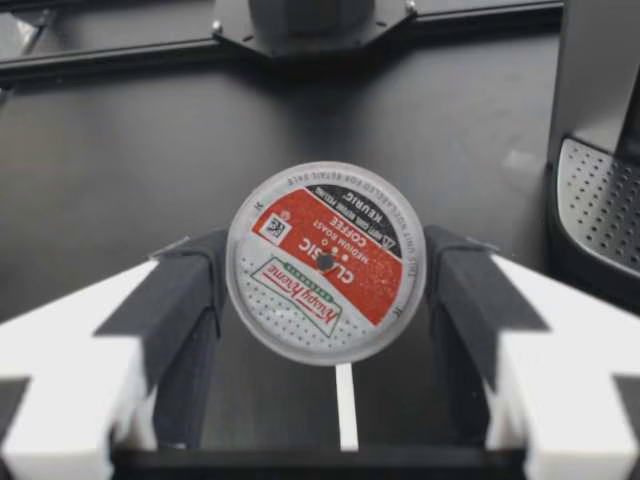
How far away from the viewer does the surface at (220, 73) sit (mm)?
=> 615 millimeters
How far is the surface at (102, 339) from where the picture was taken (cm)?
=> 7.1 centimeters
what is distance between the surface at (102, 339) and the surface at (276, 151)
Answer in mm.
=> 458 millimeters
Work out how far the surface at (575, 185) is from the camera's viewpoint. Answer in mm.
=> 417 millimeters
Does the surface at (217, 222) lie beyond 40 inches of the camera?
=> no
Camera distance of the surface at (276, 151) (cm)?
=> 52.0 centimeters
